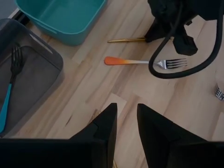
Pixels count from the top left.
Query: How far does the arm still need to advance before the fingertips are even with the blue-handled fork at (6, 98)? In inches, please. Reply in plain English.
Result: For the fingertips to be even with the blue-handled fork at (6, 98), the arm must advance 6.9 inches.
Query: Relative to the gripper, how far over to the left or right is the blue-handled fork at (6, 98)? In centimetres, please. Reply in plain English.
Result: Taken left-right from the claw, the blue-handled fork at (6, 98) is located 23.0 centimetres to the left.
